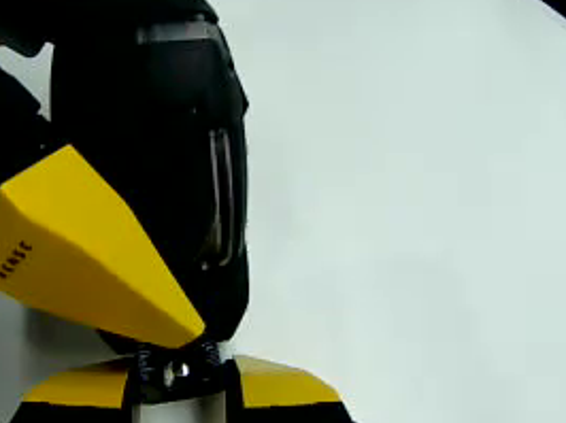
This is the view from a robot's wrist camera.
Farther one, the spot at pixel column 415, row 175 or the spot at pixel column 420, row 298? Format: JSON
Answer:
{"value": "spot at pixel column 415, row 175"}
depth of the spot at pixel column 452, row 141
(in cm) Format: JSON
Answer:
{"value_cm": 20.8}
Estimate the camera's range to the spot at pixel column 73, row 328. (in cm) Format: JSON
Answer:
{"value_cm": 12.7}
